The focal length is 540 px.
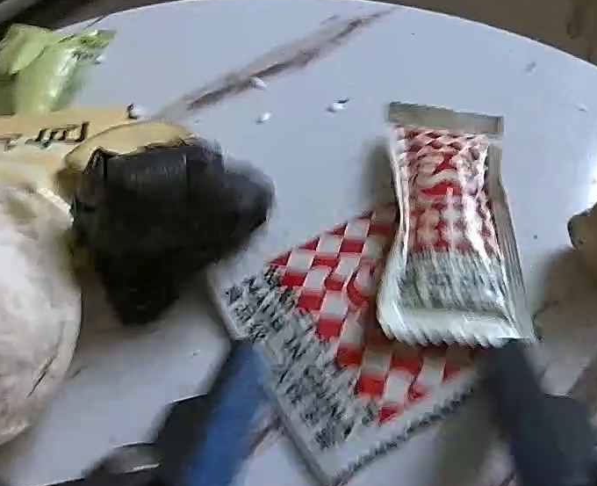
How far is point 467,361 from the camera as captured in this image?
12.4 cm

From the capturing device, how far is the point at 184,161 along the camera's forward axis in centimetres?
13.2

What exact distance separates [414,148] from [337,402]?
79mm

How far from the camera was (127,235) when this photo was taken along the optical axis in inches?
5.12

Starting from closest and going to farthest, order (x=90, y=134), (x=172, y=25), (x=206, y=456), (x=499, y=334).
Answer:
(x=206, y=456) < (x=499, y=334) < (x=90, y=134) < (x=172, y=25)

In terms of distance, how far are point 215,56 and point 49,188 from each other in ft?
0.313

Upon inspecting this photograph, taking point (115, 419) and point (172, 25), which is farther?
point (172, 25)

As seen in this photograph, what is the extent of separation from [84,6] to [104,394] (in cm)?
72.6

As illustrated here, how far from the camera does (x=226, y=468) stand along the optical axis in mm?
89

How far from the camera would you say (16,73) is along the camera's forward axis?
0.203 meters

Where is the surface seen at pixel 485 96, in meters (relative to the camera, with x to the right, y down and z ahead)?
(0.066, -0.052, 0.179)

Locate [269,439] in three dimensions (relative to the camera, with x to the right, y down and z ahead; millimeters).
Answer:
(-7, 46, 120)

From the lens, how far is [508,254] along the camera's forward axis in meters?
0.138

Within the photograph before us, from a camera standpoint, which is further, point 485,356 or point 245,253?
point 245,253

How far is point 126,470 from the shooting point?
79 mm

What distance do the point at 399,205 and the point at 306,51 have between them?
0.090 meters

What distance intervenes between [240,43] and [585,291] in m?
0.161

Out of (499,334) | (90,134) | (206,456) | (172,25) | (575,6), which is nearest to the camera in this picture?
(206,456)

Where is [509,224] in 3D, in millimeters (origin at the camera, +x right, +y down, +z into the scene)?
(59, -5, 145)

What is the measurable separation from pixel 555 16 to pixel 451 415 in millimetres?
510

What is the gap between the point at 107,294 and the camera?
14.5cm

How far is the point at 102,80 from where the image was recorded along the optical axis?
0.209m

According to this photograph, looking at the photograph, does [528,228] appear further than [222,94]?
No
